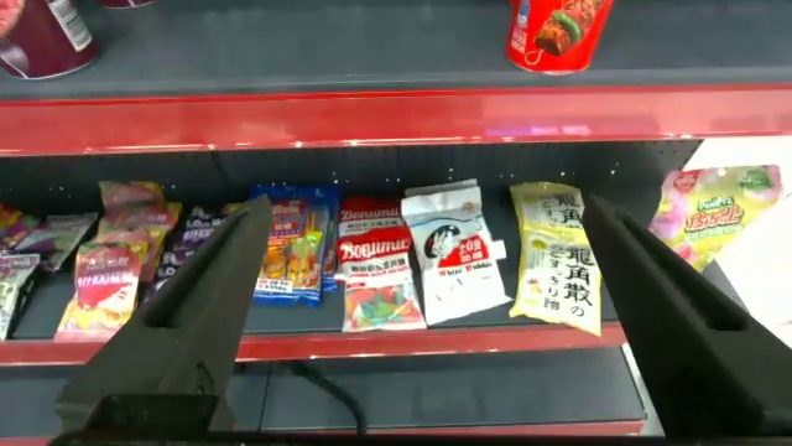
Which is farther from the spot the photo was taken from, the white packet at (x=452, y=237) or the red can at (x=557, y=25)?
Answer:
white packet
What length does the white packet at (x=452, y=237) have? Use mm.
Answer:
207
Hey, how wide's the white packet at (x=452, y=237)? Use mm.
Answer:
127
